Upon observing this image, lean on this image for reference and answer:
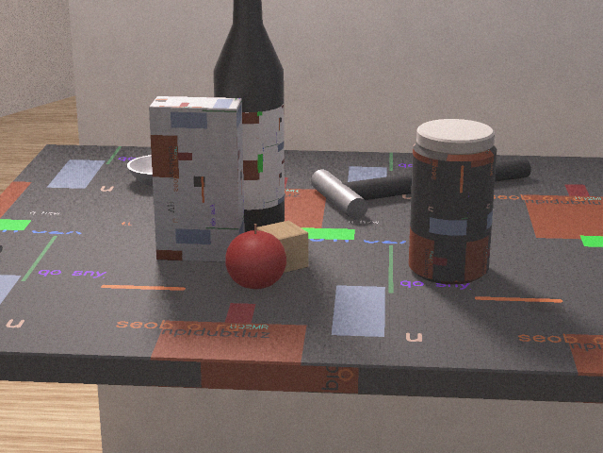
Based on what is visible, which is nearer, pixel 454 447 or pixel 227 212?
pixel 227 212

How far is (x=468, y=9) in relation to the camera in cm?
169.3

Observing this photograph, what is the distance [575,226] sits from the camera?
4.310 ft

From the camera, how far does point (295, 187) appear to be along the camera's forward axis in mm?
1435

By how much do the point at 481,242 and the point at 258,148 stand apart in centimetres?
25.9

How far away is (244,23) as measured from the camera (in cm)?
119.6

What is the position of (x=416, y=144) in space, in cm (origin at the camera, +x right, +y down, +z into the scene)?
(11.6, -8.2, 114.7)

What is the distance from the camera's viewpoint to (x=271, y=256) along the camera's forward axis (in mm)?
1126

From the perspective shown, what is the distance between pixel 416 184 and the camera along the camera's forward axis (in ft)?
3.754

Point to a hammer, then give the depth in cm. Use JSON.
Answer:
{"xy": [389, 187], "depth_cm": 138.5}

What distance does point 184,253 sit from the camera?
1215mm

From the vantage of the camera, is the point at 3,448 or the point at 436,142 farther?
the point at 3,448

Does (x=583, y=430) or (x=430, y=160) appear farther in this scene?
(x=583, y=430)

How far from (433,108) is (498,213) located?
17.17 inches

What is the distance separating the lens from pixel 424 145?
1.126 m

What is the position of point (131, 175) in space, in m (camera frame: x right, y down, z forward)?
(-0.220, -0.066, 1.478)

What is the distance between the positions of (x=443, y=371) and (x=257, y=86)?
37.9 cm

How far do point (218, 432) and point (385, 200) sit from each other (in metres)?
0.762
